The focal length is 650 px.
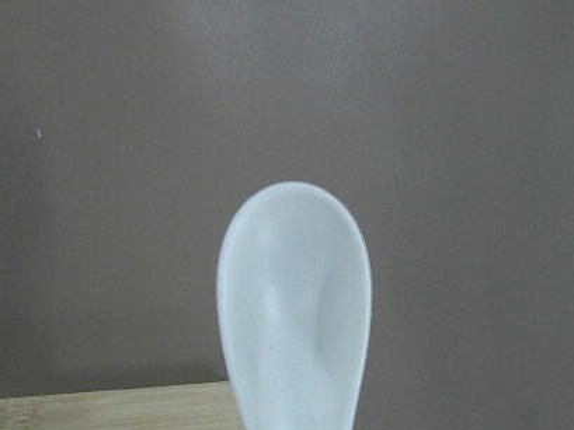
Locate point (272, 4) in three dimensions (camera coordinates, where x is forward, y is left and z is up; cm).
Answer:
(32.3, 0.7, 10.2)

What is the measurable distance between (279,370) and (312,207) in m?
0.11

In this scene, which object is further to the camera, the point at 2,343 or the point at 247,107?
the point at 247,107

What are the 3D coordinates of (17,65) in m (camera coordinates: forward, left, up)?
(0.281, 0.116, 0.065)

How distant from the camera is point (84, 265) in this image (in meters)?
0.27

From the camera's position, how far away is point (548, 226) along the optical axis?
33.0 centimetres

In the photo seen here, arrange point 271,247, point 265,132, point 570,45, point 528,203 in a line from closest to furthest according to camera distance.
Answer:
point 271,247 < point 265,132 < point 528,203 < point 570,45

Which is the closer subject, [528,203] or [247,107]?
[247,107]

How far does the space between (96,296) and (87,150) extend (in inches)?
2.50

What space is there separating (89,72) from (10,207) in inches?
2.76

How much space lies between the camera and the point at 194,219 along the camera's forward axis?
0.28m

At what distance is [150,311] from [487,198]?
0.565 feet

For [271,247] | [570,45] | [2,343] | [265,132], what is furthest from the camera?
[570,45]

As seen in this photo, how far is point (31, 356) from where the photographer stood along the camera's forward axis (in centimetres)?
25.1

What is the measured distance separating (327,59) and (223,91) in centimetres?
5.6

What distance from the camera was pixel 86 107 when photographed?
0.28m

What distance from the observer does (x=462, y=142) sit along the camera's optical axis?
331 millimetres

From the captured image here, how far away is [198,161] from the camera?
0.956 feet

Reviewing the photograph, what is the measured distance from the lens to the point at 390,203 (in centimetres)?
31.1

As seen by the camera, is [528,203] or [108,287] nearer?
[108,287]

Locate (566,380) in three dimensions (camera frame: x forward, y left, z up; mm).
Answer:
(310, -132, -78)

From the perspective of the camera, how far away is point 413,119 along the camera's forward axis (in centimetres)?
32.6

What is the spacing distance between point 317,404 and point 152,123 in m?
0.18
